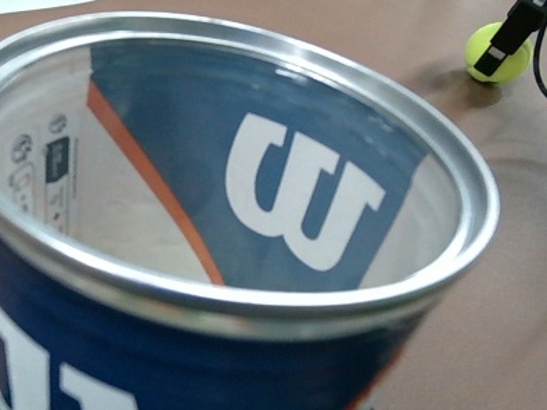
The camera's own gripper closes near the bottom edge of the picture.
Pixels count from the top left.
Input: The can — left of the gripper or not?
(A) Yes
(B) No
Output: (B)
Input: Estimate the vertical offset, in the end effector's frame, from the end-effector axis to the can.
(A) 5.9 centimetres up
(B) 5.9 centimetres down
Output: (A)
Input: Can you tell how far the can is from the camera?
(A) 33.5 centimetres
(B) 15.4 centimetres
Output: (B)
